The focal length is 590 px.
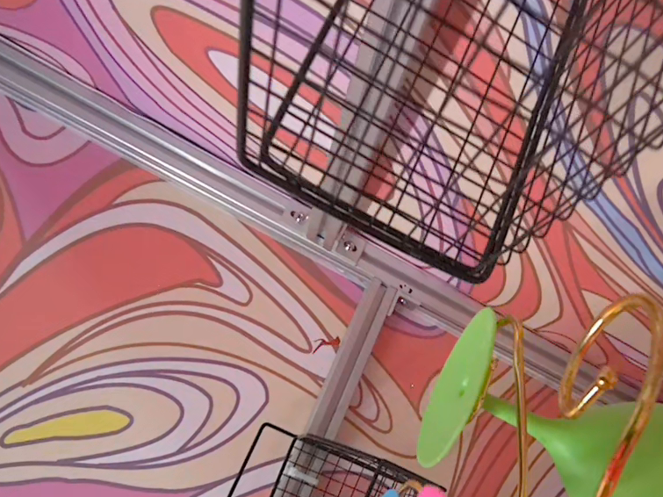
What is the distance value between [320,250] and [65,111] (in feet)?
0.874

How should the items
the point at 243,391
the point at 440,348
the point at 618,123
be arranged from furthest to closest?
the point at 440,348
the point at 243,391
the point at 618,123

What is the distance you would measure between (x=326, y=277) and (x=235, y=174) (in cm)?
13.6

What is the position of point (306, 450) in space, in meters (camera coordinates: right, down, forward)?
(-0.022, 0.189, 0.583)

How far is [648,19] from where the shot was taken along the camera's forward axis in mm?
307

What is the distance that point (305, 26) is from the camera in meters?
0.458

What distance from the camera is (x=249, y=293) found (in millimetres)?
659

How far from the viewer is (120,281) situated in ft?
2.116

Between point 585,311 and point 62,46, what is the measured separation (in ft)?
1.805

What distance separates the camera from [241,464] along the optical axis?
60.0 centimetres

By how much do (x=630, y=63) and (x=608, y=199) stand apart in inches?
4.83

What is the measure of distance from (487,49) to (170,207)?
1.325 ft

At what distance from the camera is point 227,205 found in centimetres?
67.1

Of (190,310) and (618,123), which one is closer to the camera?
(618,123)

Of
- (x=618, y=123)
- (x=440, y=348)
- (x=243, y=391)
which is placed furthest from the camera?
(x=440, y=348)

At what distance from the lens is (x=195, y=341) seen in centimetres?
63.4

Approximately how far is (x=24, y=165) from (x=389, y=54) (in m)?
0.438

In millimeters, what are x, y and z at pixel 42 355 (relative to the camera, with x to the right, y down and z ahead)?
(-258, 99, 612)

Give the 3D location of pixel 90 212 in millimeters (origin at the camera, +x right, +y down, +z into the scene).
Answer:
(-229, -26, 663)

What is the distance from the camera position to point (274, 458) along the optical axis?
0.605m

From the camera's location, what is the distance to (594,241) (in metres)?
0.476
